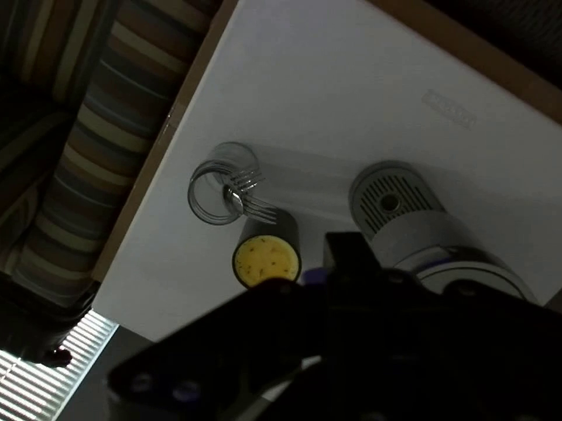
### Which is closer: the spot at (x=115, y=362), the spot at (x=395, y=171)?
spot at (x=395, y=171)

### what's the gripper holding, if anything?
it's hard to tell, since the gripper is dark and something purple is partly hidden behind it.

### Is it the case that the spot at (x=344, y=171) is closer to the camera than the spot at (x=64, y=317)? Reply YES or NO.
YES.

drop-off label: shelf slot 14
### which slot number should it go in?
slot 14

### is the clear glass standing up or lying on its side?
standing upright

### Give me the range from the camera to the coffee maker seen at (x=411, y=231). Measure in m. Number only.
0.382

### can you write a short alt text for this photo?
robot gripper over a white table with kitchen items

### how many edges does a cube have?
a cube has 12 edges.

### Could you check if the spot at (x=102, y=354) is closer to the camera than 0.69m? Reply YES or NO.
NO.

